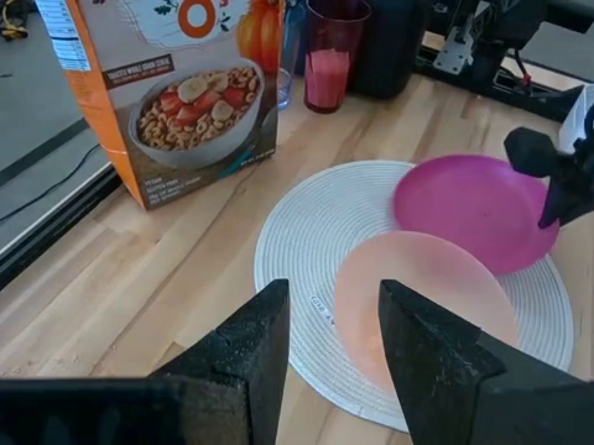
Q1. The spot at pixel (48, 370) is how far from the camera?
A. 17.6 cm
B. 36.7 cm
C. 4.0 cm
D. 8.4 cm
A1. B

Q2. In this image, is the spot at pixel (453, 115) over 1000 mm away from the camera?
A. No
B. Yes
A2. A

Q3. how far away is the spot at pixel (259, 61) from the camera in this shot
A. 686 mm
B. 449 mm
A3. B

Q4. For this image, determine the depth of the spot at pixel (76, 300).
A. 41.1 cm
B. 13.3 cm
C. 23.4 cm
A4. A

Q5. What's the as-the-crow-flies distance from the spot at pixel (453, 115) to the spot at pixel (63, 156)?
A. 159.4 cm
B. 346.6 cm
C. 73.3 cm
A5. A

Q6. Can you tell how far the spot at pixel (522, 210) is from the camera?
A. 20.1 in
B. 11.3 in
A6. A

